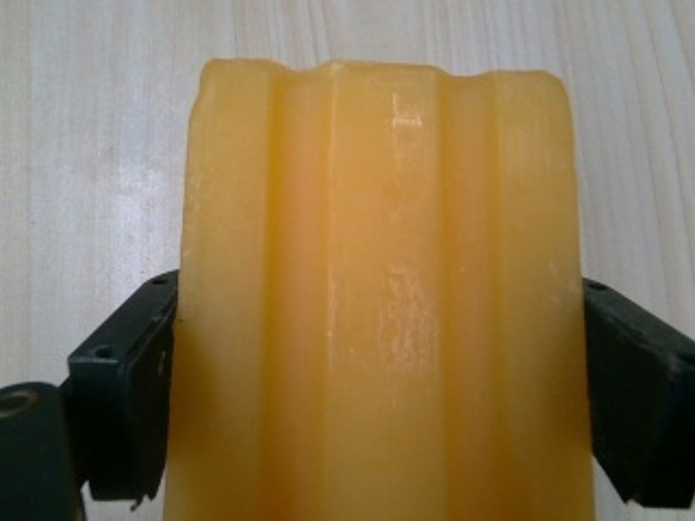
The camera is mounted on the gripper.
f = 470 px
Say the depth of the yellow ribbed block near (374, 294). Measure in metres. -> Depth: 0.075 m.
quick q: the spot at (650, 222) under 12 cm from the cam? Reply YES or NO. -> NO.
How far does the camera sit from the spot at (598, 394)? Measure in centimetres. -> The depth is 8.0 cm.
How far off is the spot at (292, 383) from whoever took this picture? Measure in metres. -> That's 0.074 m.
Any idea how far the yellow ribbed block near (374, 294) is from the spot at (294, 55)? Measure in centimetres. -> They're about 14.6 cm apart.
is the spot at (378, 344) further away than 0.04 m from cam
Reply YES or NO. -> YES.
